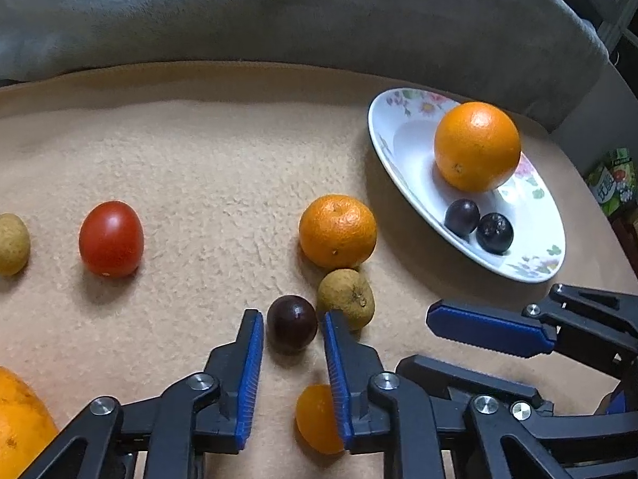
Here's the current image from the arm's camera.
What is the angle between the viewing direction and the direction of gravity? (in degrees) 36
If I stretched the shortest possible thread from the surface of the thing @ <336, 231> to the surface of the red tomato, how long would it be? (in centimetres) 7
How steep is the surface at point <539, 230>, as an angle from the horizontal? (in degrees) 36
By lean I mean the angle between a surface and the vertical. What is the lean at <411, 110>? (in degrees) 60
